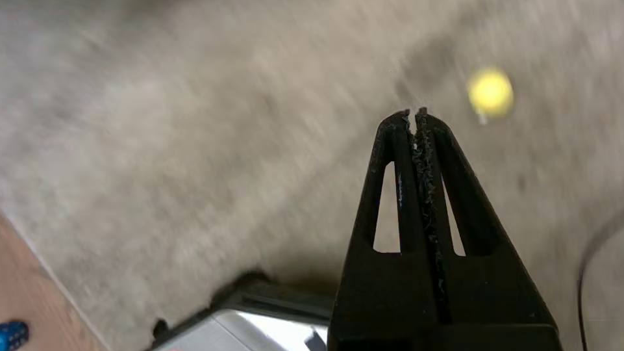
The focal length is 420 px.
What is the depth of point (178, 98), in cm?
75.7
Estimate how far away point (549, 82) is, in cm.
64.7
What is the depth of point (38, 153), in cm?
81.7
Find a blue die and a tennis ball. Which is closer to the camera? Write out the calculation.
Blue die: at (6, 338), depth ≈ 83.0 cm
Tennis ball: at (490, 93), depth ≈ 60.8 cm
Depths: 60.8 < 83.0
Closer: tennis ball
